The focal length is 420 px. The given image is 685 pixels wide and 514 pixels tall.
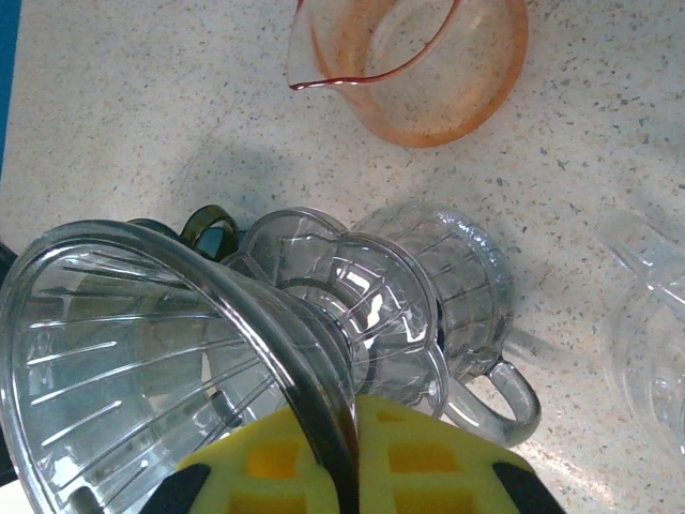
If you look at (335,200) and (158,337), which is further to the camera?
(335,200)

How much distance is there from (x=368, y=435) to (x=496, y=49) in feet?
0.745

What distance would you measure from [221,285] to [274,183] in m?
0.242

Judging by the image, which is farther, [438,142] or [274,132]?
[274,132]

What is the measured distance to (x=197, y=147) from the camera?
0.336 metres

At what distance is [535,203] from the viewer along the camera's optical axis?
224 millimetres

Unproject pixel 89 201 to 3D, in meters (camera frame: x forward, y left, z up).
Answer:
(0.410, 0.251, 0.059)

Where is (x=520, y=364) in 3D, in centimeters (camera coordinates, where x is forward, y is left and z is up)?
(23.5, -9.9, -5.8)

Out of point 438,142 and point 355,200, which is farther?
point 355,200

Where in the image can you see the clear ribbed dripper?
[139,352]

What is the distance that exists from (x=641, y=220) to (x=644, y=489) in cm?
13.7

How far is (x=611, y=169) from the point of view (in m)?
0.207

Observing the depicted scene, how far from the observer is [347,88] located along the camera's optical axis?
27.0 centimetres

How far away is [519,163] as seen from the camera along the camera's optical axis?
0.226 metres

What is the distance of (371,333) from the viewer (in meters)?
0.145

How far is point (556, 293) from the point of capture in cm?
22.4

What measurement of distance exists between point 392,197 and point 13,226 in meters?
0.468

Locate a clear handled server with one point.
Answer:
[451, 289]

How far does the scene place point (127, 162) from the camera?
378 millimetres
